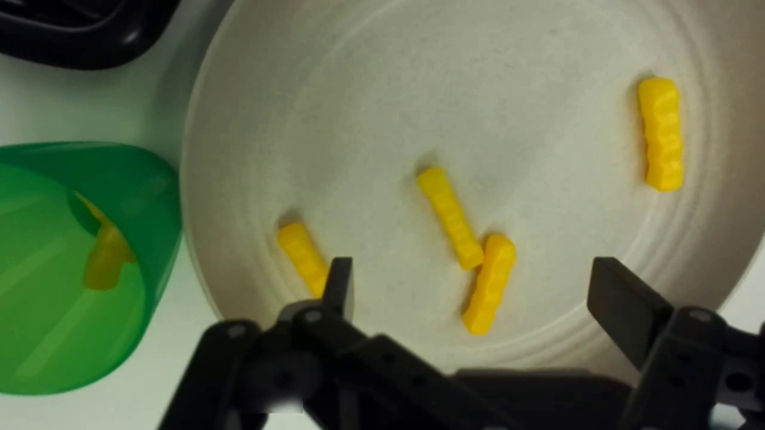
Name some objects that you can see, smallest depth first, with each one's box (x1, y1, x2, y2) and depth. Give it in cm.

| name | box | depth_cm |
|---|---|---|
| black plastic object | [0, 0, 179, 70] | 14.5 |
| green plastic cup | [0, 142, 180, 395] | 15.8 |
| beige round plate | [182, 0, 765, 375] | 18.6 |
| yellow crinkle-cut stick | [638, 78, 684, 192] | 18.6 |
| yellow crinkle-cut stick | [417, 167, 484, 270] | 19.4 |
| yellow crinkle-cut stick | [277, 223, 329, 297] | 19.6 |
| yellow crinkle-cut stick | [463, 234, 516, 335] | 20.8 |

